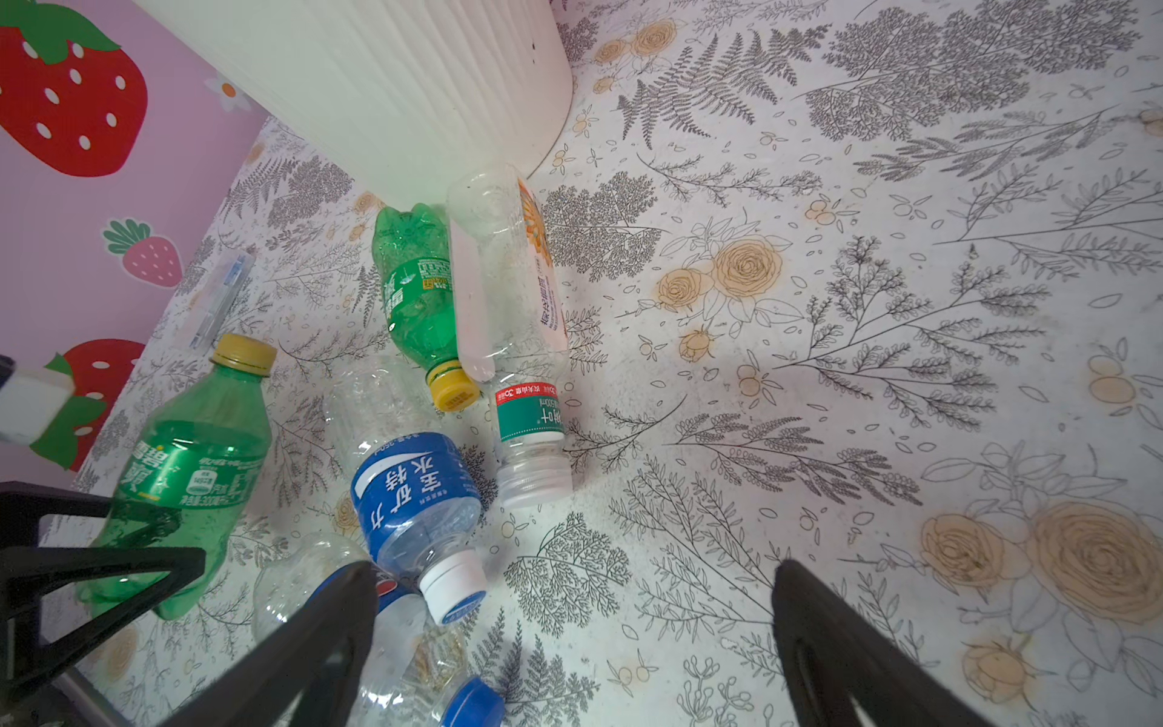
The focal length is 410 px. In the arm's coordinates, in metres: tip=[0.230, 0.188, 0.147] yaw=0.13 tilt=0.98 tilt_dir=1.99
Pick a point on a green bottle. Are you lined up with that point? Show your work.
Green bottle: pixel (200, 452)
Where the gripper would land if lowered vertically: (674, 576)
Offset right in the picture: about -0.249 m
Offset up in the picture: about 0.061 m
Picture right, in the arm's axes = (cos(yaw), sin(yaw)) = (cos(0.13), sin(0.13)) = (0.992, 0.130)
Picture up, in the arm's axes = (-sin(yaw), cos(yaw)) = (-0.130, 0.992)
Move = offset right * picture right + offset up * picture up = -0.249 * (0.992, 0.130) + 0.061 * (-0.130, 0.992) = (-0.255, 0.028) m
Goal = tip + move = (0.230, 0.188) + (-0.255, 0.028) = (-0.025, 0.216) m
Distance to move = sqrt((-0.255)^2 + 0.028^2) = 0.257 m
Lined up (within 0.02 m)? 0.257 >= 0.02, so no
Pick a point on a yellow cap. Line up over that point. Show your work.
Yellow cap: pixel (240, 352)
Where the gripper would land if lowered vertically: (674, 576)
Offset right in the picture: about -0.244 m
Offset up in the picture: about 0.121 m
Picture right, in the arm's axes = (cos(yaw), sin(yaw)) = (cos(0.13), sin(0.13)) = (0.992, 0.130)
Picture up, in the arm's axes = (-sin(yaw), cos(yaw)) = (-0.130, 0.992)
Move = offset right * picture right + offset up * picture up = -0.244 * (0.992, 0.130) + 0.121 * (-0.130, 0.992) = (-0.258, 0.088) m
Goal = tip + move = (0.230, 0.188) + (-0.258, 0.088) = (-0.028, 0.276) m
Distance to move = sqrt((-0.258)^2 + 0.088^2) = 0.273 m
Lined up before moving (within 0.02 m)? 0.273 >= 0.02, so no
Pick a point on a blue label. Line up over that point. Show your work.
Blue label: pixel (414, 473)
Where the gripper would land if lowered vertically: (674, 576)
Offset right in the picture: about -0.125 m
Offset up in the picture: about 0.048 m
Picture right, in the arm's axes = (cos(yaw), sin(yaw)) = (cos(0.13), sin(0.13)) = (0.992, 0.130)
Picture up, in the arm's axes = (-sin(yaw), cos(yaw)) = (-0.130, 0.992)
Move = offset right * picture right + offset up * picture up = -0.125 * (0.992, 0.130) + 0.048 * (-0.130, 0.992) = (-0.130, 0.031) m
Goal = tip + move = (0.230, 0.188) + (-0.130, 0.031) = (0.100, 0.219) m
Distance to move = sqrt((-0.130)^2 + 0.031^2) = 0.134 m
Lined up before moving (within 0.02 m)? 0.134 >= 0.02, so no
